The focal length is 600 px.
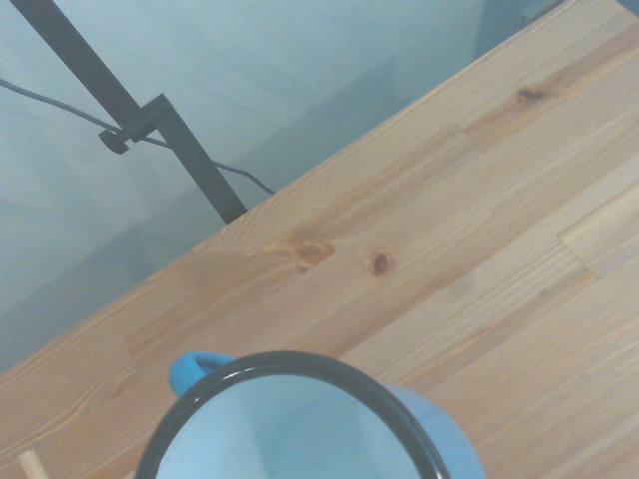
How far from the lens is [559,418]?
414 millimetres

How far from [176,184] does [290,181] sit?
0.214 metres

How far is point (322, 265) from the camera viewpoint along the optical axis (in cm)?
51.2

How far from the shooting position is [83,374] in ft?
1.749

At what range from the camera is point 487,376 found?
0.438 meters

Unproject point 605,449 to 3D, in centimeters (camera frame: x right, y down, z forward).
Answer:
(18.9, 13.3, 39.9)

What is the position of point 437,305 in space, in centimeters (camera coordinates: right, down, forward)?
(9.4, 4.6, 46.9)

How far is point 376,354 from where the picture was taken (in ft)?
1.532

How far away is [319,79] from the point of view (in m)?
0.894

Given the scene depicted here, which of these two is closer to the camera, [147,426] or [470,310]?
[470,310]

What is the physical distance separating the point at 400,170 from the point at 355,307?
0.429ft

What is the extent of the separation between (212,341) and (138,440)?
97 mm

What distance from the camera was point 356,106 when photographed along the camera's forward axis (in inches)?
38.61

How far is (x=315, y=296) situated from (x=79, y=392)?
0.729ft

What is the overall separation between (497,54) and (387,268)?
227mm

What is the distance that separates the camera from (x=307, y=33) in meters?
0.813

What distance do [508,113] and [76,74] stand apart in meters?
0.379

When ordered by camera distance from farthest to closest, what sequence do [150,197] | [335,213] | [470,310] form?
1. [150,197]
2. [335,213]
3. [470,310]

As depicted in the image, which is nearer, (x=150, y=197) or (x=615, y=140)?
(x=615, y=140)

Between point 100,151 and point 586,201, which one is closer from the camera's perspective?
point 586,201

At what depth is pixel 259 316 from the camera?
1.668 ft

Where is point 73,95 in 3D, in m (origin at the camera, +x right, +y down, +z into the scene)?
(-0.284, -0.177, 0.712)

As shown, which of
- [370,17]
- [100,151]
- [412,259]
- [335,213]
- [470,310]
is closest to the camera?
[470,310]
